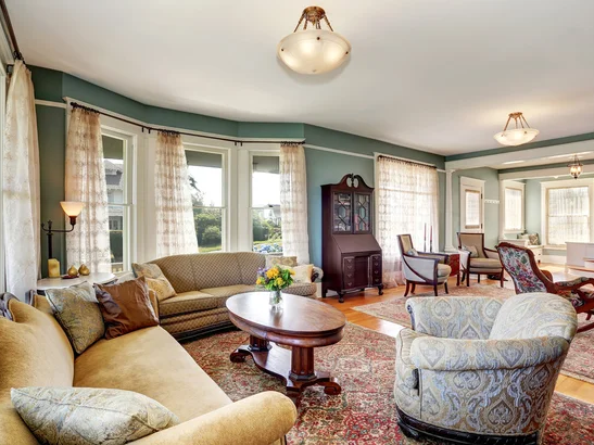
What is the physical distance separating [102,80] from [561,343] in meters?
4.40

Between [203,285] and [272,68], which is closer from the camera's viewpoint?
[272,68]

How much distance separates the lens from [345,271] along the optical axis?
513 cm

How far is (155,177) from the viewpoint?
13.7ft

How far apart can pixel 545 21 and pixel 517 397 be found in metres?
2.60

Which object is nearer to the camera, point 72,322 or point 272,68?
point 72,322

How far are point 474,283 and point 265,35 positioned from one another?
242 inches

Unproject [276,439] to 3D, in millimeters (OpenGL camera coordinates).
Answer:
(-63, -651, -1006)

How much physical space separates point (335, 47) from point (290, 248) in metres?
3.20

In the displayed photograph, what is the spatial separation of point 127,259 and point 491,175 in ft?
28.6

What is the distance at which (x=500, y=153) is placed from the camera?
6737mm

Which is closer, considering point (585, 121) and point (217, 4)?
point (217, 4)

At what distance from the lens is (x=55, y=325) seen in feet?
6.50

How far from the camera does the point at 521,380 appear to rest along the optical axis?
64.9 inches

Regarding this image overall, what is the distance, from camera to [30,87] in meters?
2.96

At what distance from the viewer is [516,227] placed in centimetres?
979

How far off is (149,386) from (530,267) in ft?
12.3

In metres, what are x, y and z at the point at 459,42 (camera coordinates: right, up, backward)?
(1.35, 1.50, -2.81)

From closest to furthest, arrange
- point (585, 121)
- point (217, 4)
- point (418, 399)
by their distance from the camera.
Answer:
point (418, 399) < point (217, 4) < point (585, 121)

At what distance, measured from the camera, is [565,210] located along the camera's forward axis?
938 cm

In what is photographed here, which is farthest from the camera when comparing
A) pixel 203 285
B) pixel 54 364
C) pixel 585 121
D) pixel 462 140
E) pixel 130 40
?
pixel 462 140

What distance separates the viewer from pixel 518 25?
2549 mm

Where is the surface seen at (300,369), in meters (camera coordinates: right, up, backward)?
(0.02, -1.03, -2.35)
